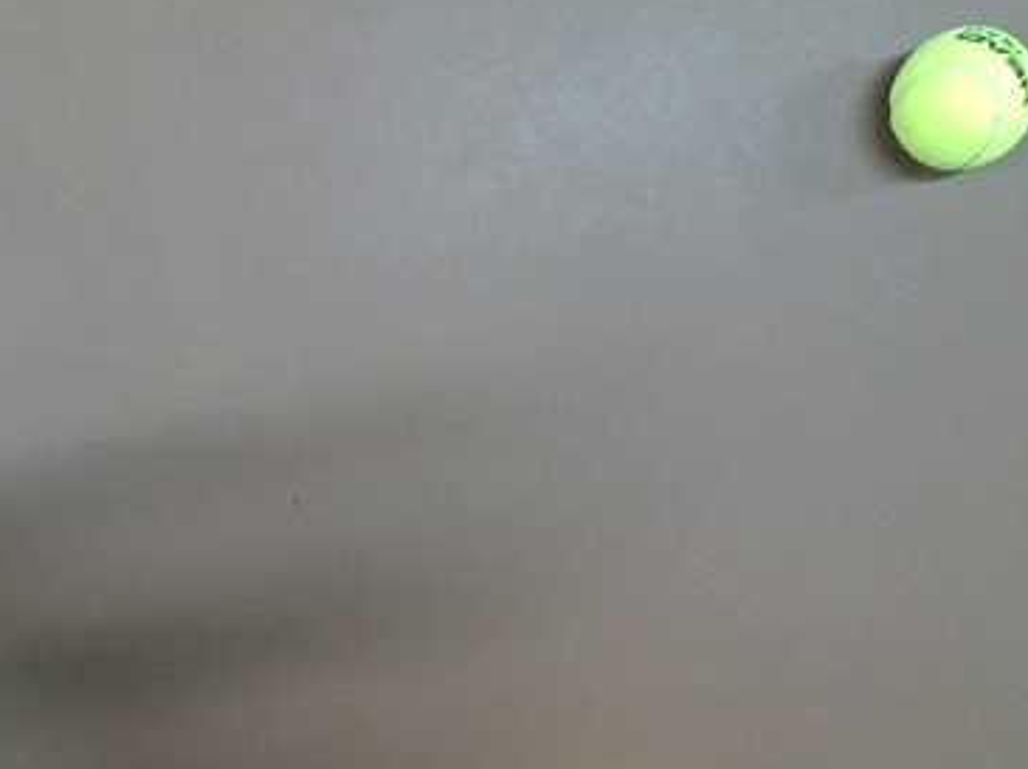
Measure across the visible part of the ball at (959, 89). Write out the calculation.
Real span ≈ 6.5 cm
Endpoints: (934, 37), (994, 158)
Span in pixels = √((994 − 934)² + (158 − 37)²) = 135 px
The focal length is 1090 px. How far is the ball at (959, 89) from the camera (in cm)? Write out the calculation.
Distance from the camera = focal length × real span ÷ span in pixels = 1090 × 6.5 ÷ 135 = 52.5 cm
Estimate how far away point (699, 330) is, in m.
0.594
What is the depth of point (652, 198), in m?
0.579
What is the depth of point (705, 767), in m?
0.649
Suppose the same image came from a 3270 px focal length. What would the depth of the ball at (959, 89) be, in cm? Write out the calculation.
Distance from the camera = focal length × real span ÷ span in pixels = 3270 × 6.5 ÷ 135 = 157.4 cm
